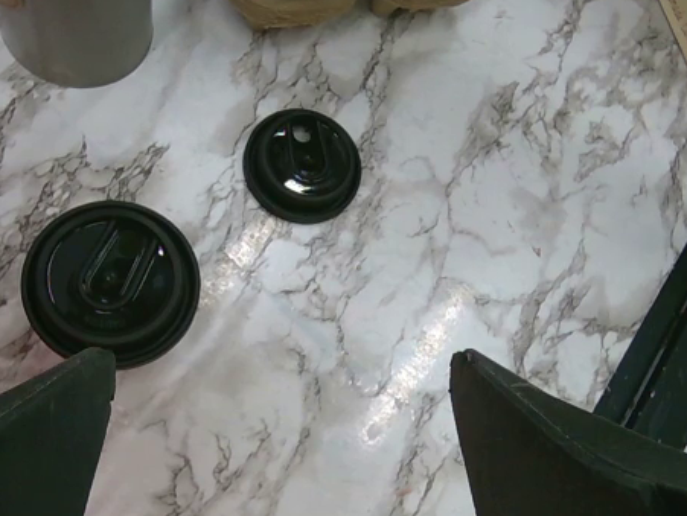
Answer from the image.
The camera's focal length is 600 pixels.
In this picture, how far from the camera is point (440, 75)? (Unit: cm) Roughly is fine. I'd estimate 52cm.
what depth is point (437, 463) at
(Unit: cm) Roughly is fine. I'd say 42cm.
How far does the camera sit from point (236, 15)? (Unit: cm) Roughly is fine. Depth: 47cm.
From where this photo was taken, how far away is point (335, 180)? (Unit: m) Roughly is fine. That's 0.44m.
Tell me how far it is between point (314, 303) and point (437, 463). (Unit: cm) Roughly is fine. About 14cm.
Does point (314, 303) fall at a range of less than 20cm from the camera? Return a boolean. False
